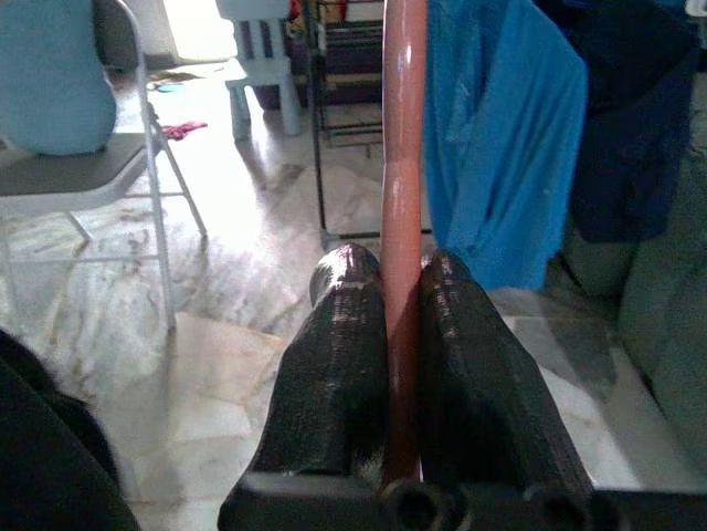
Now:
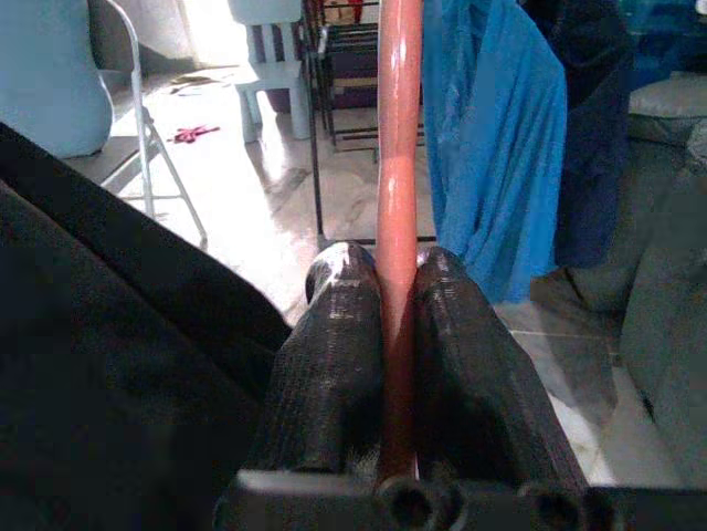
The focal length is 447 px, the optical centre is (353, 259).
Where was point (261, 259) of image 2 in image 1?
[264, 255]
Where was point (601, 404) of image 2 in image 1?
[603, 381]
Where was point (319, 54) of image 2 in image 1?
[320, 53]
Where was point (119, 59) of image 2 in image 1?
[123, 55]
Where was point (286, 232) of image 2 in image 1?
[286, 228]
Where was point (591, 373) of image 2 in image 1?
[591, 354]
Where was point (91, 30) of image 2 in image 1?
[94, 26]
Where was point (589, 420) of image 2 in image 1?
[592, 396]
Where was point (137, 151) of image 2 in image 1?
[142, 148]
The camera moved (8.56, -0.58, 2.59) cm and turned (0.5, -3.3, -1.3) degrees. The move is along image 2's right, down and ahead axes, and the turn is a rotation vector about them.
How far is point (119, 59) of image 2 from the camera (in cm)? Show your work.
Same point in image 1: (123, 55)
Lens distortion: small
Without the rotation = (123, 55) rotated by (-0.5, 3.3, 1.3) degrees = (160, 60)
Shift in x = 160 - 119 = 41 px
Pixels from centre = 160 - 353 = -193 px
Depth = (focal length · move right - pixels from centre · move ahead) / shift = (447 · 8.56 - (-193) · 2.59) / 41 = (3826.32 - (-499.87)) / 41 = 4326.19 / 41 = 105.5 cm
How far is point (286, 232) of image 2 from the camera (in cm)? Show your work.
Same point in image 1: (286, 228)
Lens distortion: small
Without the rotation = (286, 228) rotated by (-0.5, 3.3, 1.3) degrees = (313, 231)
Shift in x = 313 - 286 = 27 px
Pixels from centre = 313 - 353 = -40 px
Depth = (focal length · move right - pixels from centre · move ahead) / shift = (447 · 8.56 - (-40) · 2.59) / 27 = (3826.32 - (-103.6)) / 27 = 3929.92 / 27 = 145.6 cm
